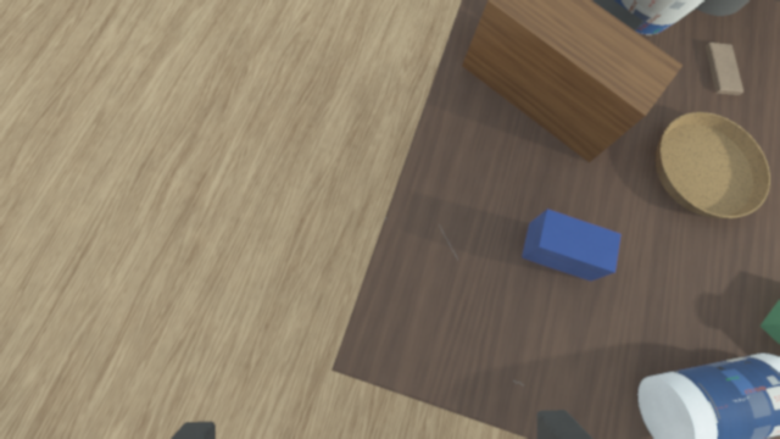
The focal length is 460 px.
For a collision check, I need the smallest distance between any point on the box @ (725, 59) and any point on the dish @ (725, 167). Approx. 39 millimeters
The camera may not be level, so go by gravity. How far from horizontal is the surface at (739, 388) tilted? Approx. 26 deg
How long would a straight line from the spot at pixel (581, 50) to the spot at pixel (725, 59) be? Approx. 209 millimeters
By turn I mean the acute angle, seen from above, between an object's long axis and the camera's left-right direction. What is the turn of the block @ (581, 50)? Approx. 40 deg
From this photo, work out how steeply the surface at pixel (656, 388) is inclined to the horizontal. Approx. 90 deg
